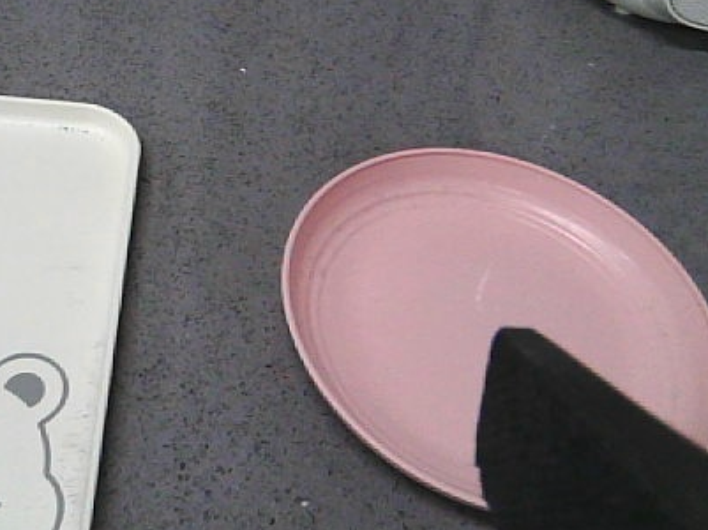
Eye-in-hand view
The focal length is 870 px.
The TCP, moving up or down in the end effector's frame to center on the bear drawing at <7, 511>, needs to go 6.6 in down.
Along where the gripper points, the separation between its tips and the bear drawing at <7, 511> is 6.4 in.
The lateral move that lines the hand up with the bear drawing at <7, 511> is 3.2 in left.
